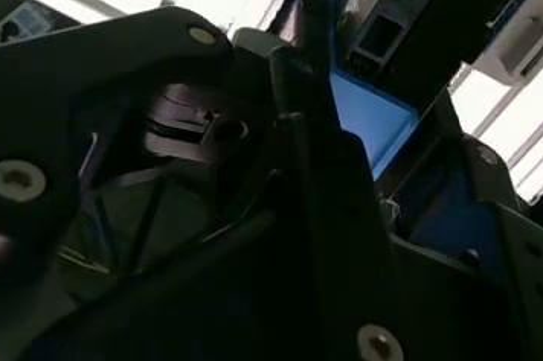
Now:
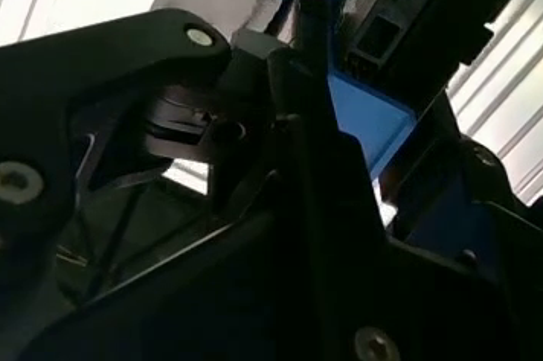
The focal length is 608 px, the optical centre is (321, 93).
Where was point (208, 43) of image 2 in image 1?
on the gripper
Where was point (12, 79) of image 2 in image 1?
on the gripper
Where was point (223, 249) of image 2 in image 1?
on the gripper
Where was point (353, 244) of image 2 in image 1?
on the gripper
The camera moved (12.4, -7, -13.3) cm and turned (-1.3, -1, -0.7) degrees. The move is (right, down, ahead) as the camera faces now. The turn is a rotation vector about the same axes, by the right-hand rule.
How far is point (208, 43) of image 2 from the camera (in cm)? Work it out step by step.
Match in image 1: it moves with the camera, so can't triangulate
Depth by eye ≈ 10.8 cm
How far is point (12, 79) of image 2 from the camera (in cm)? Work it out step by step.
Match in image 1: it moves with the camera, so can't triangulate
Depth by eye ≈ 7.9 cm
